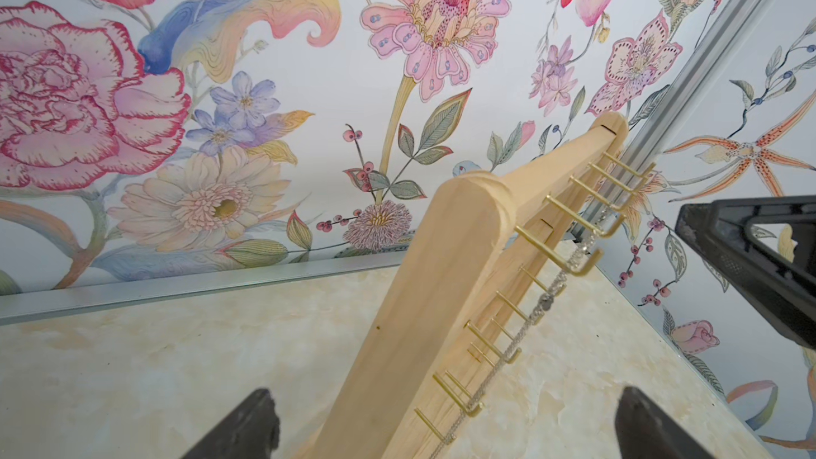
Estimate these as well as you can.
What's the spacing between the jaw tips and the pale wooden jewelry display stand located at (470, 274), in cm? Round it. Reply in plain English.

The distance from the fingertips to the pale wooden jewelry display stand located at (470, 274) is 4 cm.

